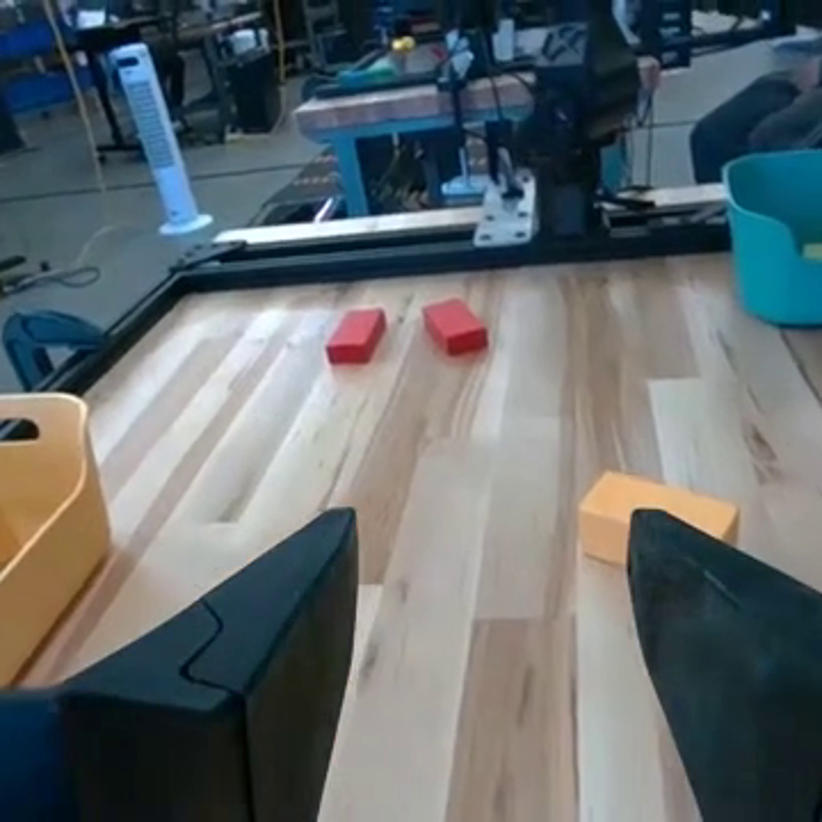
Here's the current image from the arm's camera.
Q1. If a robot asked for the item further left, in the camera's view, chose wrongly, which did it take, the red blocks or the orange block seen at column 658, row 514?
A. the orange block B. the red blocks
A1. A. the orange block

Q2. Wiping the photo from its right edge toward its left edge, which gets reached sooner, the red blocks or the orange block seen at column 658, row 514?
A. the red blocks B. the orange block
A2. B. the orange block

